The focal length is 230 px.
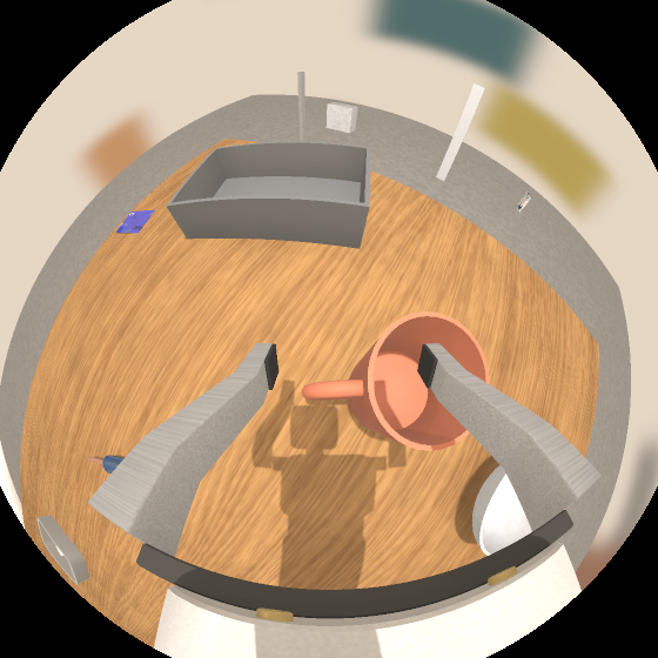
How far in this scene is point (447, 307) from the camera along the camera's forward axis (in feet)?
0.76

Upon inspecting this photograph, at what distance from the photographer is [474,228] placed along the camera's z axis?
11.02 inches

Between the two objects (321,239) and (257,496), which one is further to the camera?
(321,239)

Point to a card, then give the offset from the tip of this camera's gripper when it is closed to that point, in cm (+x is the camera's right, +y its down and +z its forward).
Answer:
[135,221], offset (-35.8, -20.7, 16.6)

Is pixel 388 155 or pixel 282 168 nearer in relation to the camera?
pixel 282 168

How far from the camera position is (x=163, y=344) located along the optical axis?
0.20 metres

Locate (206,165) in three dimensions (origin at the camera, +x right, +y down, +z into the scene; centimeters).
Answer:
(-17.5, -23.3, 23.0)

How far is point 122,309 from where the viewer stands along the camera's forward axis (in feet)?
0.71

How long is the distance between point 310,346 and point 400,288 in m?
0.11

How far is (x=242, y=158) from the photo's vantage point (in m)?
0.26

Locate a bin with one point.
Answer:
[277, 178]

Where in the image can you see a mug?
(404, 382)

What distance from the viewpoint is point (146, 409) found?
0.18 metres

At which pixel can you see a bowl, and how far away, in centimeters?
(497, 514), 14.5 centimeters

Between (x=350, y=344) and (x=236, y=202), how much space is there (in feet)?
0.61

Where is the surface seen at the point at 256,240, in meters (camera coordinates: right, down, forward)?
(-0.087, -0.107, 0.251)

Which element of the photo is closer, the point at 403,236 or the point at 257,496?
the point at 257,496

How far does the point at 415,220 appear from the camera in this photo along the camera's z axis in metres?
0.27

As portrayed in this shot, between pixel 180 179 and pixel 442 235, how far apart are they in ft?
1.57

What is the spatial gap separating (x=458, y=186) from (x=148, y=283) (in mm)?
2628

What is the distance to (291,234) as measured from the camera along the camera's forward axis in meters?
0.24
